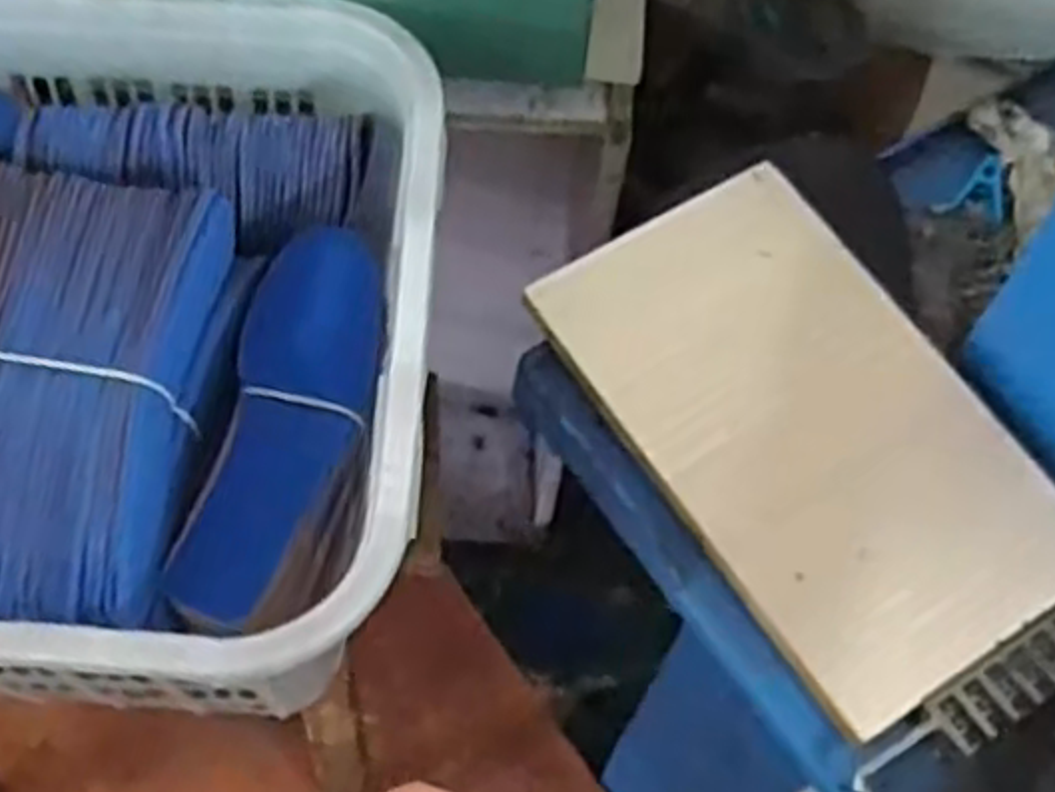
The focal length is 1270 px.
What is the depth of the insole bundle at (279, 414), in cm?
74.9
